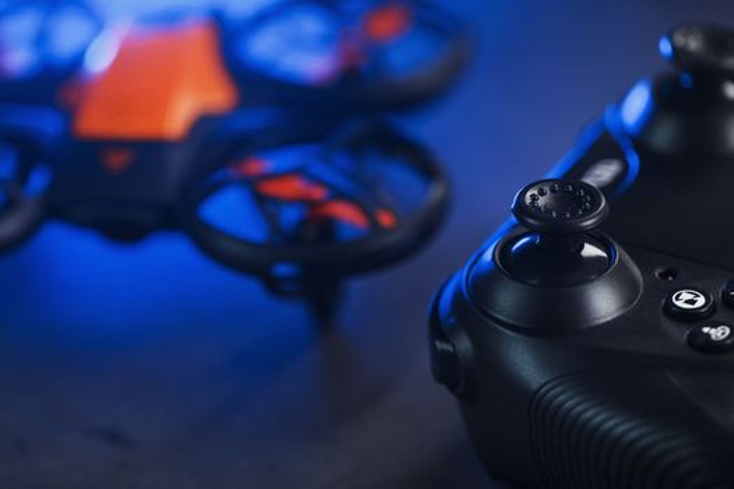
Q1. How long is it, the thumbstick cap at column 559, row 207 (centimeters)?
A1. About 1.6 centimeters, I think.

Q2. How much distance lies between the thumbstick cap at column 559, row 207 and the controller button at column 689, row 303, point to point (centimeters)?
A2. They're about 2.7 centimeters apart.

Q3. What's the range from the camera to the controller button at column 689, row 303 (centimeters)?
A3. The depth is 26.4 centimeters.

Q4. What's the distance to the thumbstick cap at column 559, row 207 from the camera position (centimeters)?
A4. Close to 26.6 centimeters.

